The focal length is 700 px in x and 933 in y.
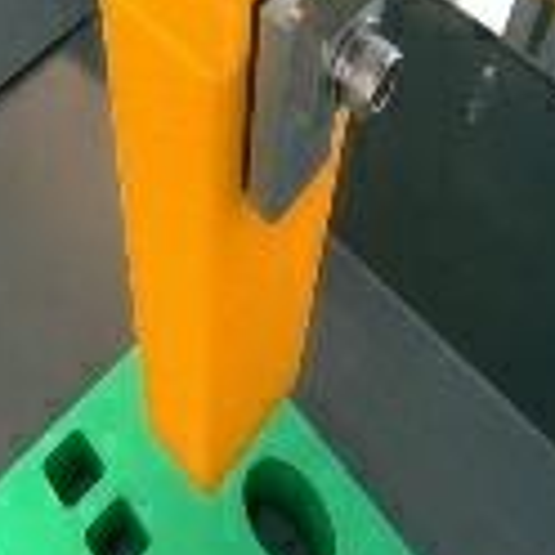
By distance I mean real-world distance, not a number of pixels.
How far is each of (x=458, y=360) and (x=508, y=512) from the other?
7.9cm

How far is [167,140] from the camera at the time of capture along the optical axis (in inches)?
5.30

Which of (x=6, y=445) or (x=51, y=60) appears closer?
(x=6, y=445)

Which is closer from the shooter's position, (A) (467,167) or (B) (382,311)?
(A) (467,167)

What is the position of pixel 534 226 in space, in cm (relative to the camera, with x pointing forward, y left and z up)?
(41.9, -14.4, 2.2)

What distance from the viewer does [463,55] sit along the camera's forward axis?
0.410 m

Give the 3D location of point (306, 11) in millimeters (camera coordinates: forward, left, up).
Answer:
(115, -5, 33)

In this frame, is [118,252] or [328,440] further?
[118,252]

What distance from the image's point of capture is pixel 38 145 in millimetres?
522

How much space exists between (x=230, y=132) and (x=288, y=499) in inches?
11.92

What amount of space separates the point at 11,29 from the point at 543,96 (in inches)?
15.57

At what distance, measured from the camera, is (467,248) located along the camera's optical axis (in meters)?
0.451

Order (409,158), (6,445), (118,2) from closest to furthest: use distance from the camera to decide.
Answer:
(118,2) → (6,445) → (409,158)

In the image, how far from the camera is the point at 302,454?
389 millimetres

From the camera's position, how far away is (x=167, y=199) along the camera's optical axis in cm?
14.7

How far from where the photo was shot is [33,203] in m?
0.500

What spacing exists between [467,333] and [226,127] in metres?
0.375

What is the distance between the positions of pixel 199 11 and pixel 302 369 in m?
0.358

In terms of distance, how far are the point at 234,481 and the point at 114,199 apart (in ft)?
0.677

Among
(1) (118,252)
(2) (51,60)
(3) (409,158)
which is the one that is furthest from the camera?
(2) (51,60)

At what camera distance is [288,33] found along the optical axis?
11.4 cm

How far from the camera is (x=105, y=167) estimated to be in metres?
0.520

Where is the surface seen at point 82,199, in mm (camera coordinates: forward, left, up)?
(506, 145, 44)
